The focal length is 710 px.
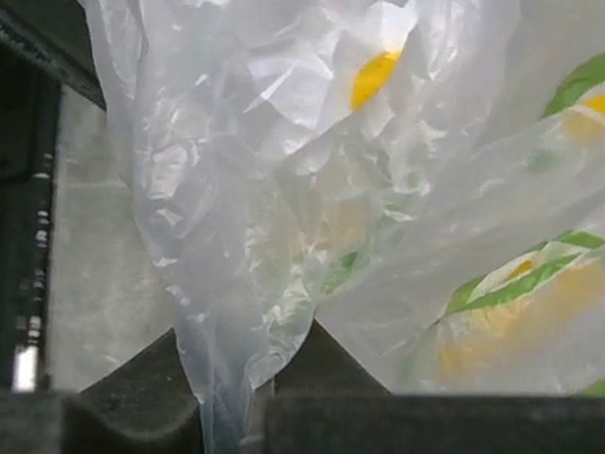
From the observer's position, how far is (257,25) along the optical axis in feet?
0.372

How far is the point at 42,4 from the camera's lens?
0.534ft

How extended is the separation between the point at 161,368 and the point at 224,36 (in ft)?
0.178

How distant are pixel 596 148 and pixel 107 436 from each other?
0.505 feet

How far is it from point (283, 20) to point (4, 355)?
34.2 centimetres

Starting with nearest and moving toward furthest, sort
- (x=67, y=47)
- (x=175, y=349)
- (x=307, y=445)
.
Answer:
(x=307, y=445) → (x=175, y=349) → (x=67, y=47)

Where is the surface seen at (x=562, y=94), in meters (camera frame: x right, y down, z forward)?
(0.063, -0.032, 0.170)

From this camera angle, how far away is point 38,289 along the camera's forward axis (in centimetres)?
40.5

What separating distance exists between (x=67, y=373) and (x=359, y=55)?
32.7 centimetres

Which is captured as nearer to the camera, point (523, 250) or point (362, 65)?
point (362, 65)

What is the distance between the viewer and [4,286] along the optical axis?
1.340 feet

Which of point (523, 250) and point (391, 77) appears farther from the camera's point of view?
point (523, 250)

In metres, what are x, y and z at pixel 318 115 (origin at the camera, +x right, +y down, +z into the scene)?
(0.002, -0.017, 0.109)

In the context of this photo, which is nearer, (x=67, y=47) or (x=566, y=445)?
(x=566, y=445)

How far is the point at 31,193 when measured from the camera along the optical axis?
0.425 m

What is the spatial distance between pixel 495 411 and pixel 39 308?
1.321ft

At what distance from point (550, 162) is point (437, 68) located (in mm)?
61

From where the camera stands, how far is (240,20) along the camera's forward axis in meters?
0.113

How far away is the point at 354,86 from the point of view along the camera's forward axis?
0.111 metres

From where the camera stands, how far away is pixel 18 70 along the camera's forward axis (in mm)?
444

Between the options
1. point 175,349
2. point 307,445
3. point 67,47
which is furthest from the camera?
point 67,47

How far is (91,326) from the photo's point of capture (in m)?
0.396

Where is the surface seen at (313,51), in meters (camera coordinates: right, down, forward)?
(0.002, -0.029, 0.113)
